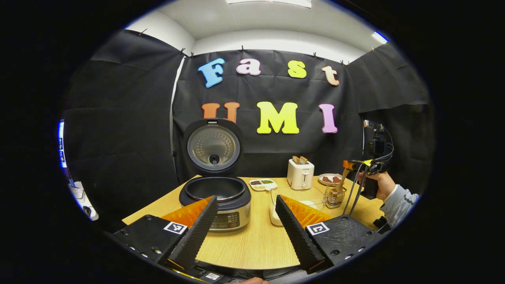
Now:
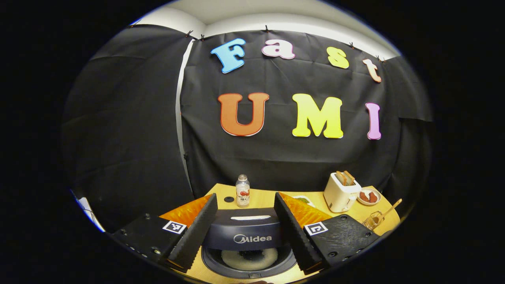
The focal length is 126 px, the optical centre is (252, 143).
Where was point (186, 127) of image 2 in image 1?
[176, 129]
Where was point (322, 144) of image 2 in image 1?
[282, 138]
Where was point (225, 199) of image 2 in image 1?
hidden
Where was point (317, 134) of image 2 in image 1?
[276, 131]
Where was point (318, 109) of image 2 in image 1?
[276, 112]
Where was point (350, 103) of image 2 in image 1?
[305, 105]
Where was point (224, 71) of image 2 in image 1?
[207, 85]
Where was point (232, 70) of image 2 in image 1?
[213, 85]
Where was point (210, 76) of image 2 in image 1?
[197, 89]
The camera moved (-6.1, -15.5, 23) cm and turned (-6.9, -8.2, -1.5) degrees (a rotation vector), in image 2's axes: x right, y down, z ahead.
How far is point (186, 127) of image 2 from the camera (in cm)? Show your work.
Same point in image 1: (176, 129)
Lens distortion: too large to triangulate
Estimated depth ≈ 80.4 cm
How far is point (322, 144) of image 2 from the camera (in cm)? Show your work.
Same point in image 1: (282, 138)
Lens distortion: too large to triangulate
Estimated depth ≈ 70.8 cm
